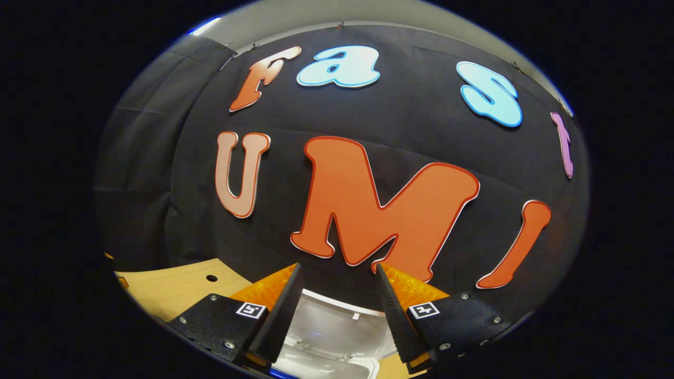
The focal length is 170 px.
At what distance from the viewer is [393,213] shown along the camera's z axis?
0.27m

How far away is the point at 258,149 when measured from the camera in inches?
14.55

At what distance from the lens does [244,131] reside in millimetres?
391

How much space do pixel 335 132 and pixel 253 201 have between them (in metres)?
0.28

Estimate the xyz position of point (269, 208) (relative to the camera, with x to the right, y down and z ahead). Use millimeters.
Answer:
(-166, 41, 382)

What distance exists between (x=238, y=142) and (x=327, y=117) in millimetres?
287

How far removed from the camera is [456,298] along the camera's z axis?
5.9 cm

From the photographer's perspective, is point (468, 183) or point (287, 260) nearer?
point (468, 183)

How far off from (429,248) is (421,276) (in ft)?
0.25

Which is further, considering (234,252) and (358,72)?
(234,252)

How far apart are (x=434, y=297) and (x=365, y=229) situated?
0.22 meters

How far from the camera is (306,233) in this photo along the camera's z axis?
34.5 cm

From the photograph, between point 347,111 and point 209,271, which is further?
point 209,271

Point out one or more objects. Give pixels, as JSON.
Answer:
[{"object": "lid", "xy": [337, 329]}]

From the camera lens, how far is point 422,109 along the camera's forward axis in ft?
0.78

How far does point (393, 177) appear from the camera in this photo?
26.8 cm

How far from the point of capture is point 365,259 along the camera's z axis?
0.31m

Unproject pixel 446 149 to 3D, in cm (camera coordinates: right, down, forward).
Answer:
(18.5, -8.6, 23.4)
